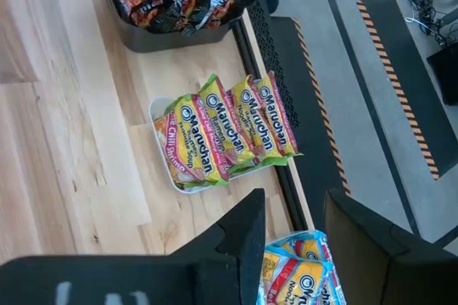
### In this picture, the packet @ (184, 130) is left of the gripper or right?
Left, no doubt.

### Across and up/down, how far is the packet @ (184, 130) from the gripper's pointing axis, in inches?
It's 5.1 inches to the left and 1.7 inches down.

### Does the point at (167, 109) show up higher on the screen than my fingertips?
Yes.

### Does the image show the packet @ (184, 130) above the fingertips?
Yes.

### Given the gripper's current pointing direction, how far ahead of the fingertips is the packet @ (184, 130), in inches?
10.5 inches or so.

